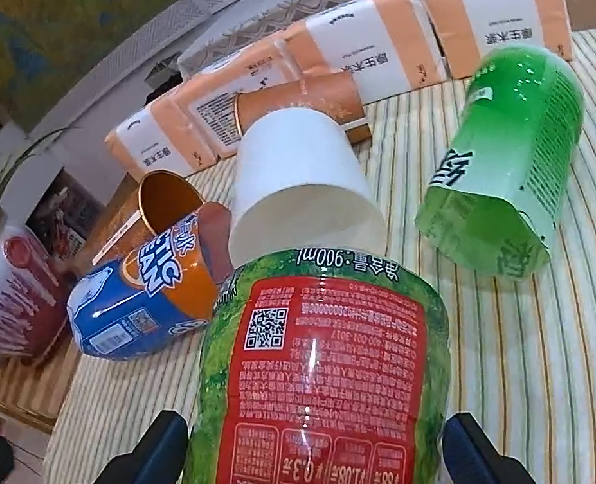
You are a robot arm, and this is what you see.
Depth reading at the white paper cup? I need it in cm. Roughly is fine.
16
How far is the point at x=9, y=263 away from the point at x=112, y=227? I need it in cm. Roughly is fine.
17
